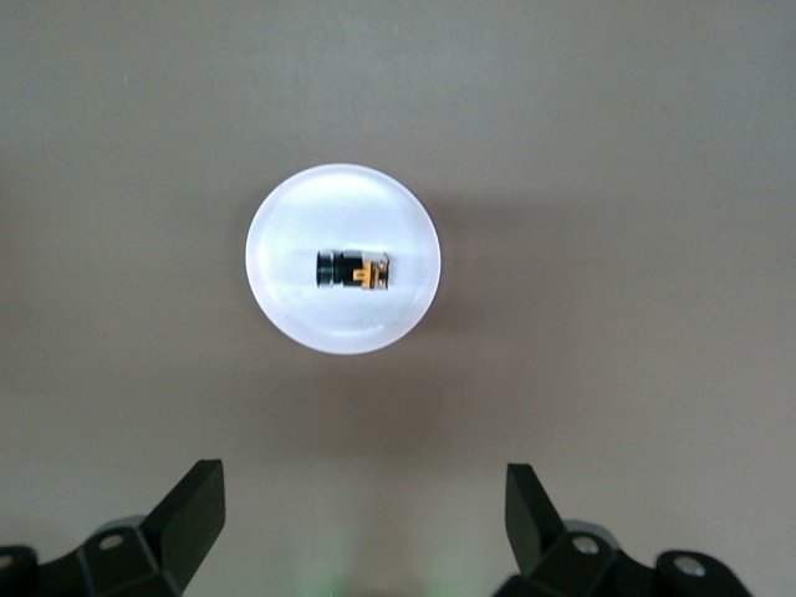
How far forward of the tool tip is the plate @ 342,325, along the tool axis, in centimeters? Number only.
33.4
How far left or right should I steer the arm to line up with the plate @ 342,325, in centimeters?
left: 4.6
